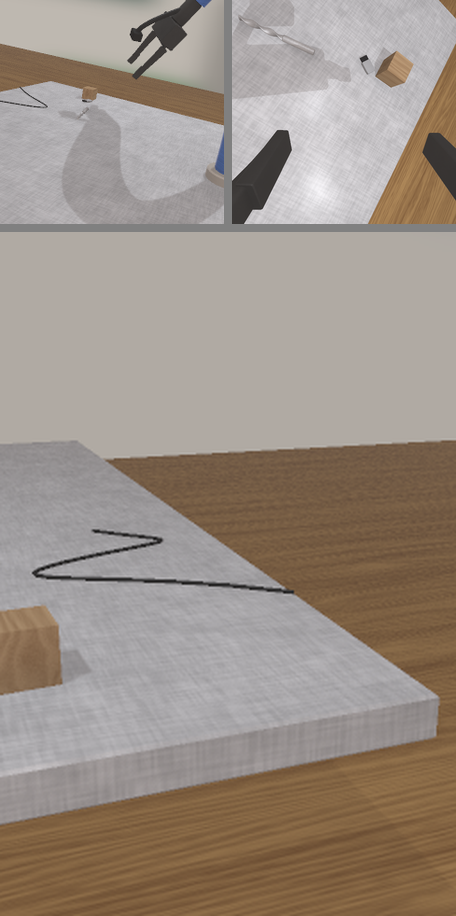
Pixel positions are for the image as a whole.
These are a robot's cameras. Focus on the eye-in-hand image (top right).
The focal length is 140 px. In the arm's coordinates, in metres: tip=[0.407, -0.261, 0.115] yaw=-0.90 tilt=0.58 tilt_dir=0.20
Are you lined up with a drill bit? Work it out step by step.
Drill bit: pixel (281, 37)
Going straight down, the gripper lands at: (325, 128)
Offset right in the image: about -0.071 m
Offset up in the image: about 0.137 m
Image right, in the arm's axes = (cos(yaw), sin(yaw)) = (cos(-0.90), sin(-0.90)) = (0.622, -0.783)
Image up, in the arm's axes = (-sin(yaw), cos(yaw)) = (0.783, 0.622)
Move = offset right * image right + offset up * image up = -0.071 * (0.622, -0.783) + 0.137 * (0.783, 0.622) = (0.063, 0.141) m
Target = tip + move = (0.407, -0.261) + (0.063, 0.141) = (0.470, -0.120) m
Distance to move = sqrt(0.063^2 + 0.141^2) = 0.154 m
Lined up (within 0.02 m)? 0.154 >= 0.02, so no
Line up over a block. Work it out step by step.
Block: pixel (394, 69)
Going straight down, the gripper lands at: (325, 128)
Offset right in the image: about 0.105 m
Offset up in the image: about 0.098 m
Image right, in the arm's axes = (cos(yaw), sin(yaw)) = (cos(-0.90), sin(-0.90)) = (0.622, -0.783)
Image up, in the arm's axes = (-sin(yaw), cos(yaw)) = (0.783, 0.622)
Move = offset right * image right + offset up * image up = 0.105 * (0.622, -0.783) + 0.098 * (0.783, 0.622) = (0.142, -0.021) m
Target = tip + move = (0.407, -0.261) + (0.142, -0.021) = (0.549, -0.282) m
Distance to move = sqrt(0.142^2 + (-0.021)^2) = 0.144 m
Lined up to begin with (within 0.02 m)? 0.144 >= 0.02, so no
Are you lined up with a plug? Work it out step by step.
Plug: pixel (366, 65)
Going straight down, the gripper lands at: (325, 128)
Offset right in the image: about 0.070 m
Offset up in the image: about 0.114 m
Image right, in the arm's axes = (cos(yaw), sin(yaw)) = (cos(-0.90), sin(-0.90)) = (0.622, -0.783)
Image up, in the arm's axes = (-sin(yaw), cos(yaw)) = (0.783, 0.622)
Move = offset right * image right + offset up * image up = 0.070 * (0.622, -0.783) + 0.114 * (0.783, 0.622) = (0.133, 0.016) m
Target = tip + move = (0.407, -0.261) + (0.133, 0.016) = (0.540, -0.245) m
Distance to move = sqrt(0.133^2 + 0.016^2) = 0.134 m
Lined up (within 0.02 m)? 0.134 >= 0.02, so no
